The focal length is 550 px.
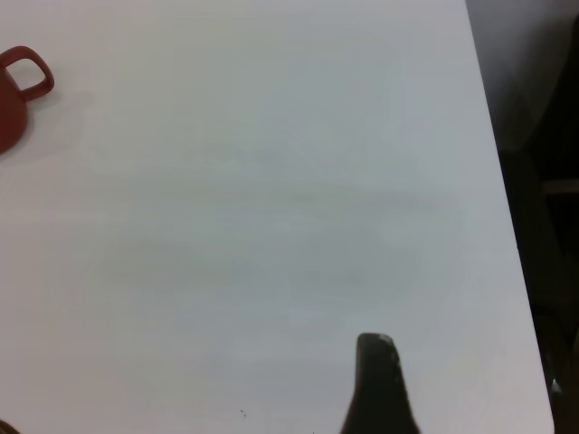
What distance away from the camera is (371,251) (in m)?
0.518

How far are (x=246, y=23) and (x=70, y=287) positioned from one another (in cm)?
37.1

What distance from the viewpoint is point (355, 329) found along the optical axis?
48.0 centimetres

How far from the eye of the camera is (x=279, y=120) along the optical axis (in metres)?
0.590

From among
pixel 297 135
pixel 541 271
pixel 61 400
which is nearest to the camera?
pixel 61 400

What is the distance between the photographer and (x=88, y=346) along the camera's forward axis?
460 millimetres

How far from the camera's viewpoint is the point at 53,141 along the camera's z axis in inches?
22.05

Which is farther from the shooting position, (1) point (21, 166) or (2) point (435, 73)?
(2) point (435, 73)

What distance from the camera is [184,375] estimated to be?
45.3 cm

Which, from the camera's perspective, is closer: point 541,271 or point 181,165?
point 181,165

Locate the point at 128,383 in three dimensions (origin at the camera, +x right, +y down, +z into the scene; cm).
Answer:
(-12.6, 13.1, 44.7)

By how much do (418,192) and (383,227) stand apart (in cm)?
5.7

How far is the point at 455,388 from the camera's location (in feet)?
1.508

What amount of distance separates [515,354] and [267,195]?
265mm

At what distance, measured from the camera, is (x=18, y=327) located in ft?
1.525

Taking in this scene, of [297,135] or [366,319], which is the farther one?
[297,135]

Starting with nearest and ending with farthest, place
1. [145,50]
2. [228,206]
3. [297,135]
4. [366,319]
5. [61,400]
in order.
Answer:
1. [61,400]
2. [366,319]
3. [228,206]
4. [297,135]
5. [145,50]

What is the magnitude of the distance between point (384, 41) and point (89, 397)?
49.7 cm

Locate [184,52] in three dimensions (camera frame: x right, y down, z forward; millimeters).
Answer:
(-114, -192, 629)

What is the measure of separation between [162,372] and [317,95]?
1.103 ft

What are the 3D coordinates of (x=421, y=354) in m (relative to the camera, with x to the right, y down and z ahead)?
(0.116, 0.114, 0.472)

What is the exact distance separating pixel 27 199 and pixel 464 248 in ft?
1.367

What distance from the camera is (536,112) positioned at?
3.576 ft
